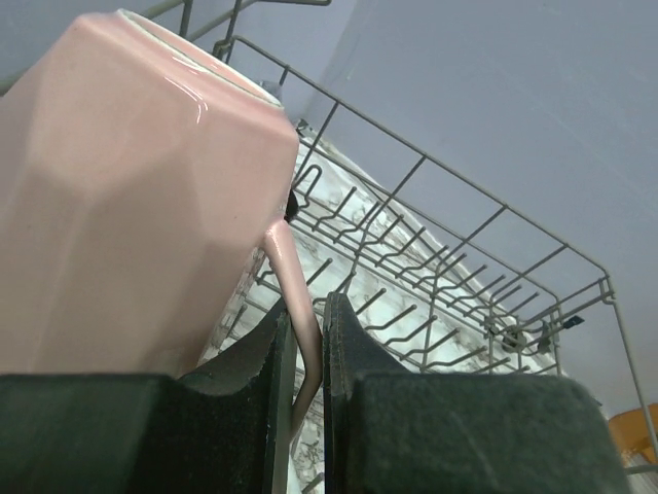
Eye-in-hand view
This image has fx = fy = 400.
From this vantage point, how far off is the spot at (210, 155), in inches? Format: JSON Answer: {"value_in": 3.5}
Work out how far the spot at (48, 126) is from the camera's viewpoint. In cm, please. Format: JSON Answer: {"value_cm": 8.0}
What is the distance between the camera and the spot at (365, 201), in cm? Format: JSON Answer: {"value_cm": 61.6}
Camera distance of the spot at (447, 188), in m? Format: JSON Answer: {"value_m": 0.595}
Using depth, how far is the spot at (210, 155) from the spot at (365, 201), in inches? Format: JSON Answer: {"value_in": 21.1}
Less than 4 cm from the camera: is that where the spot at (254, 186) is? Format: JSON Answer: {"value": false}
